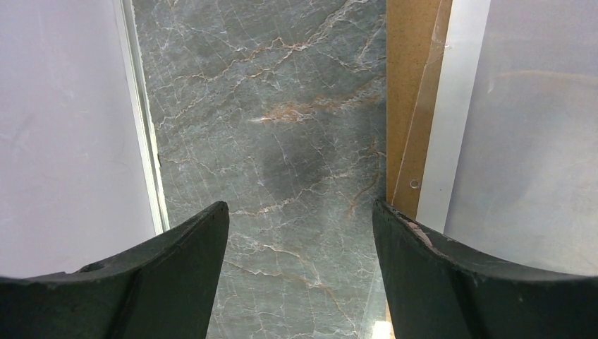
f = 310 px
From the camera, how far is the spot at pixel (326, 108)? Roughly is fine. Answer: around 6 inches
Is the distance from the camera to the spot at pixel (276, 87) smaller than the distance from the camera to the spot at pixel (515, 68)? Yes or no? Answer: no
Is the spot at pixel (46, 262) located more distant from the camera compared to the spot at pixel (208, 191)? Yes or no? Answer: yes
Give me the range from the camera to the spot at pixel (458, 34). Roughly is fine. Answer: around 5 inches
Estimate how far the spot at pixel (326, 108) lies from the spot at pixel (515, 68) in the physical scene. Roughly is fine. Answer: around 3 inches
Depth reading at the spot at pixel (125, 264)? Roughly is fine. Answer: around 3 inches
